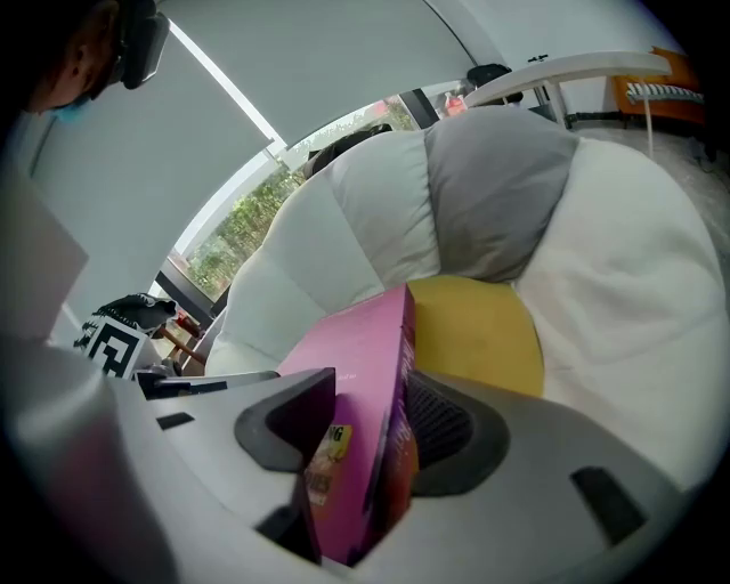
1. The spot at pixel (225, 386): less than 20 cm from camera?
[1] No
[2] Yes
2
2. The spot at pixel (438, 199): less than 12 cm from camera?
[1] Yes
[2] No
2
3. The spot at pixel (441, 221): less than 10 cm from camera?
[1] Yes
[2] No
2
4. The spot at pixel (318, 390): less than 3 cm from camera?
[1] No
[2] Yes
1
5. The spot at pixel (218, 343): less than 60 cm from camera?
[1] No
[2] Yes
2
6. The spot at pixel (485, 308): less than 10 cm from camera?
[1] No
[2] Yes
1
